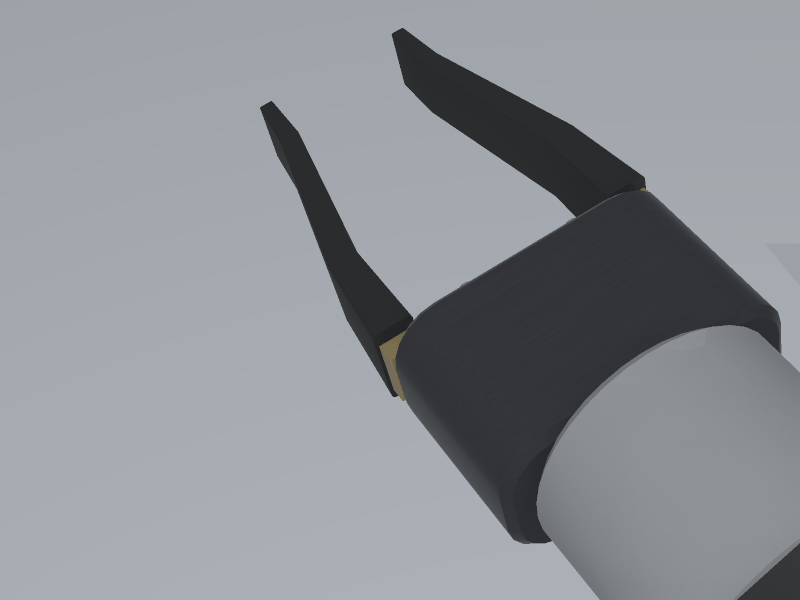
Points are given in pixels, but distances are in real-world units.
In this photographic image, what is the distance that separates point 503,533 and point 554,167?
0.796 ft

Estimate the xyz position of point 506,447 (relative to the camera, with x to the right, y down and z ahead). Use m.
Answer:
(0.026, 0.036, 0.395)

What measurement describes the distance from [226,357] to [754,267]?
0.802ft

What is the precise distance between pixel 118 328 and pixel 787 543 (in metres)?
0.437

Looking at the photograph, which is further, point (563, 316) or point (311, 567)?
point (311, 567)

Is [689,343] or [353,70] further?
[353,70]

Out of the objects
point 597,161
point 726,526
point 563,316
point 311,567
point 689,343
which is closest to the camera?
point 726,526

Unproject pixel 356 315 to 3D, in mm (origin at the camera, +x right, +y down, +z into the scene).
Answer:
(-12, 4, 442)

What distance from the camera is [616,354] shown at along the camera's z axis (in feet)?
1.318

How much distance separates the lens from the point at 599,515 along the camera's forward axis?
37.7cm

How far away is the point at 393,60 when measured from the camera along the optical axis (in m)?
0.820

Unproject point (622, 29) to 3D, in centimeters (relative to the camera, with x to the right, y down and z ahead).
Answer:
(11.3, -13.8, 83.4)

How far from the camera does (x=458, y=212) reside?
0.767 metres

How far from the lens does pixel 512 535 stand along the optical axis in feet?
1.358

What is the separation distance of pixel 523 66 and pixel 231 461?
0.261m

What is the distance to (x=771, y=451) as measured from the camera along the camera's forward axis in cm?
36.2

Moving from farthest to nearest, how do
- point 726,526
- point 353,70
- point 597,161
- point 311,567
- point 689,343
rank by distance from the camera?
point 353,70, point 311,567, point 597,161, point 689,343, point 726,526

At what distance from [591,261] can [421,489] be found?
28.2 centimetres

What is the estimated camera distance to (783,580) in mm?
339

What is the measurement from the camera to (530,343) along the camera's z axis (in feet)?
1.342

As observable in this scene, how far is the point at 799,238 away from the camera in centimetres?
76.1

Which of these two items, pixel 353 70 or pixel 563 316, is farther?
pixel 353 70

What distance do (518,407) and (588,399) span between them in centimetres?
2.0
